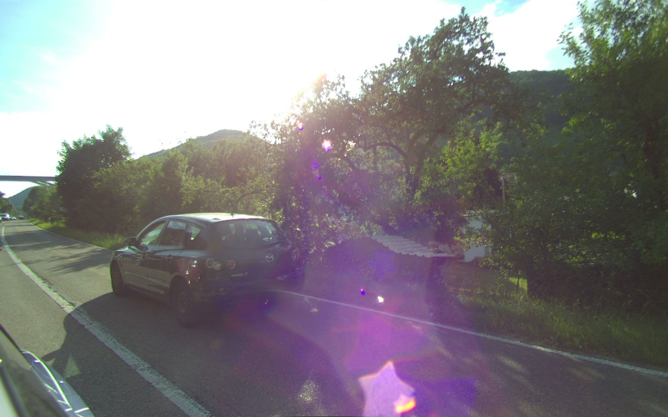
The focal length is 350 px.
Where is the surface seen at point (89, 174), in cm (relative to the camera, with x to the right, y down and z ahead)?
(-1939, -259, 2816)

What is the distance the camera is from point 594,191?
6.16 m

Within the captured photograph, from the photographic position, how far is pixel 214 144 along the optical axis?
2157 cm

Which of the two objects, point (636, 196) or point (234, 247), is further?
point (636, 196)

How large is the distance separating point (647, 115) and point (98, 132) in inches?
1412

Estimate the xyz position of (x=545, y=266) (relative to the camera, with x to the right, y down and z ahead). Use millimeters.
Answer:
(3848, 1026, 6165)

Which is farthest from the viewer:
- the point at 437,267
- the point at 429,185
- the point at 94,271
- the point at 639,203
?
the point at 429,185

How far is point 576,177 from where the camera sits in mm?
6267

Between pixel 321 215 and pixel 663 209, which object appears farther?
pixel 321 215

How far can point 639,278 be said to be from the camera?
5.13 metres

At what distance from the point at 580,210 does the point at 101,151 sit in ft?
110

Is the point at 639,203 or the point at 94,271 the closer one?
the point at 639,203

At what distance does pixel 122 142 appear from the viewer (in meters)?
31.7

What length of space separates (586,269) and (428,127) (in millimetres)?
4834

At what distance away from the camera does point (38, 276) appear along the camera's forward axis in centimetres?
833

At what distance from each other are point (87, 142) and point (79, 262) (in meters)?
23.7

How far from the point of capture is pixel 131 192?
75.8 ft

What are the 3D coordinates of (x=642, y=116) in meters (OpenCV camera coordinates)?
(4.63, -1.30, 5.13)

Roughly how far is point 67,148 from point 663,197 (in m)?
35.2

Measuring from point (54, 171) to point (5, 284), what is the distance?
25.6m

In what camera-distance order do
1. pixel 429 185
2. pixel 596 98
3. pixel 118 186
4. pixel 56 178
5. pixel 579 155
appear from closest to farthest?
pixel 596 98, pixel 579 155, pixel 429 185, pixel 118 186, pixel 56 178

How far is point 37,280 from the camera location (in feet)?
25.6

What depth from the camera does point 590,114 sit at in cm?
554
